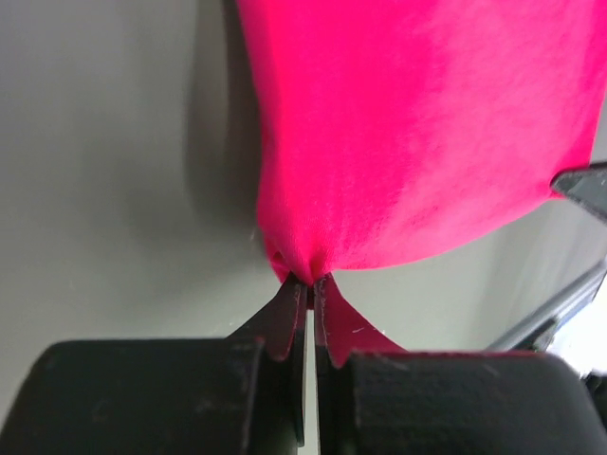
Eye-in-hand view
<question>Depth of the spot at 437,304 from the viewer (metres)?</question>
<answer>0.283m</answer>
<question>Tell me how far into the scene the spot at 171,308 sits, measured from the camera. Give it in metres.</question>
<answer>0.139m</answer>
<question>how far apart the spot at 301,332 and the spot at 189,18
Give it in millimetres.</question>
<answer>89mm</answer>
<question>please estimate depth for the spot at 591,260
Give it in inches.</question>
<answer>22.1in</answer>
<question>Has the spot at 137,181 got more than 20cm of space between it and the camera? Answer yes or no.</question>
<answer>no</answer>
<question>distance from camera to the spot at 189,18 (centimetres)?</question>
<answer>10.1cm</answer>
